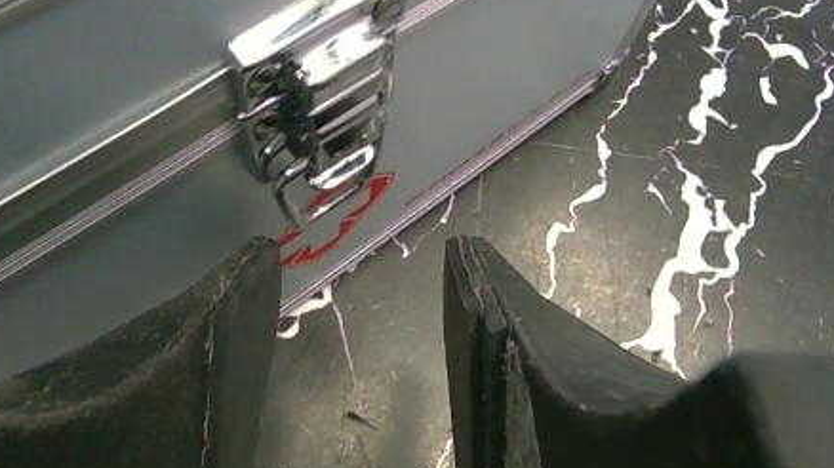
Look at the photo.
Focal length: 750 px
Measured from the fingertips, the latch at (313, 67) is 5.1 cm away.
